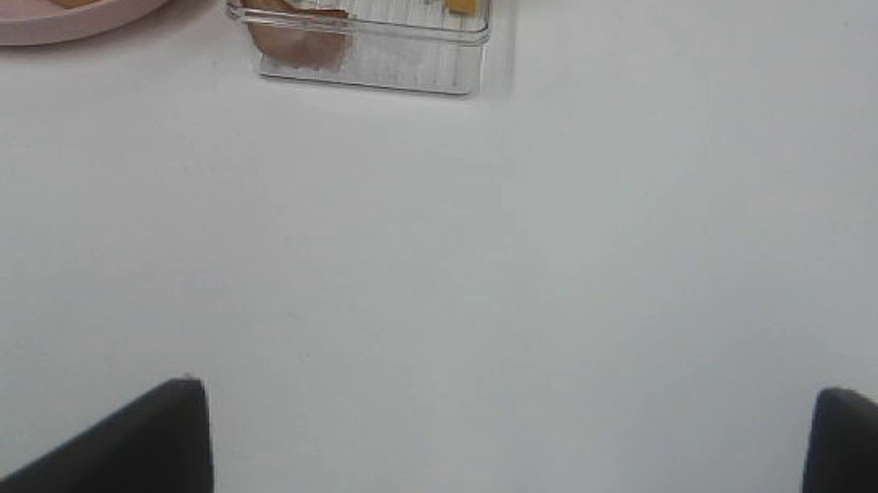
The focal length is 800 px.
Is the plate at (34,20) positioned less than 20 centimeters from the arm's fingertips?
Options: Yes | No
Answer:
No
